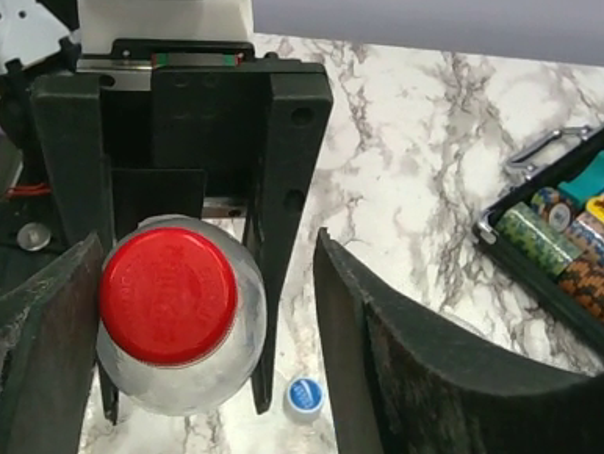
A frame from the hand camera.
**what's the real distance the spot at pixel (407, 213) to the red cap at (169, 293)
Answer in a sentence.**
It's about 20 inches.

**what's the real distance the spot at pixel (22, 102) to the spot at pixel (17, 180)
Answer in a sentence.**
It's about 5 inches.

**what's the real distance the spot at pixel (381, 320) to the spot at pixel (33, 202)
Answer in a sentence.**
It's about 21 inches.

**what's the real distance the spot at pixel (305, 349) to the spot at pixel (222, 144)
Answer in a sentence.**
It's about 13 inches.

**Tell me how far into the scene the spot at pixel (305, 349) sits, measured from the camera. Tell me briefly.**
21 inches or so.

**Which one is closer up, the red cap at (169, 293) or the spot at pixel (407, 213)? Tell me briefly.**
The red cap at (169, 293), by the look of it.

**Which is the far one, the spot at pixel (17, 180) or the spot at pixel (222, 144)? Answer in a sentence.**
The spot at pixel (17, 180) is the farther one.

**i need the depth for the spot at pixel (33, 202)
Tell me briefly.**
Estimated at 22 inches.

